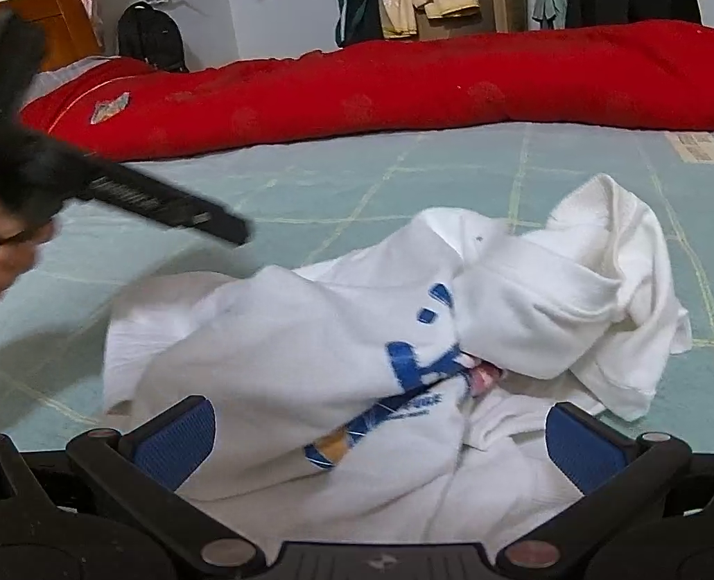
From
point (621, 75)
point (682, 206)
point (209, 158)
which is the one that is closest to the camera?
point (682, 206)

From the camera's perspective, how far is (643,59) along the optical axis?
63.1 cm

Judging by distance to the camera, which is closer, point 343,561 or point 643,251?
point 343,561

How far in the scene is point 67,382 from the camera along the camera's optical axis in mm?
342

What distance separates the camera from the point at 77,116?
1050 millimetres

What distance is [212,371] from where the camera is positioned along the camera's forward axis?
0.192m

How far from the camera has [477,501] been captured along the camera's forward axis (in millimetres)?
178

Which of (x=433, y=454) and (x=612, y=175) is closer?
(x=433, y=454)

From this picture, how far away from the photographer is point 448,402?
0.661 feet

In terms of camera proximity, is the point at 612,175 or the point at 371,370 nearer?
the point at 371,370

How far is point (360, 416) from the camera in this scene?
0.668ft

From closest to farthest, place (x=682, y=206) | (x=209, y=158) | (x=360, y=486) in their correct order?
1. (x=360, y=486)
2. (x=682, y=206)
3. (x=209, y=158)

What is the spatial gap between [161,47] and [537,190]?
74.85 inches

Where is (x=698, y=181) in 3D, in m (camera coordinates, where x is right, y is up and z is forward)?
(0.375, 0.120, 0.473)

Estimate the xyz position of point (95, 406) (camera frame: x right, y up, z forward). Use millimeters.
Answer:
(-178, -78, 313)

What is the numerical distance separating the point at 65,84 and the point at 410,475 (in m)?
1.543

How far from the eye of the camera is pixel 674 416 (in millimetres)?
230

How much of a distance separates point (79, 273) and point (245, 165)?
0.325 meters

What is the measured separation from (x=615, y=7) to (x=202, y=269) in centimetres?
132.5

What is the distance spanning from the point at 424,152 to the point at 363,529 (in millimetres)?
556

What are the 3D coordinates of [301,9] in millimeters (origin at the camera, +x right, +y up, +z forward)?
(-303, 1442, 2383)

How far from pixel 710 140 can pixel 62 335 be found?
81.5 cm

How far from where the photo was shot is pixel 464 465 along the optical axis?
0.635 feet
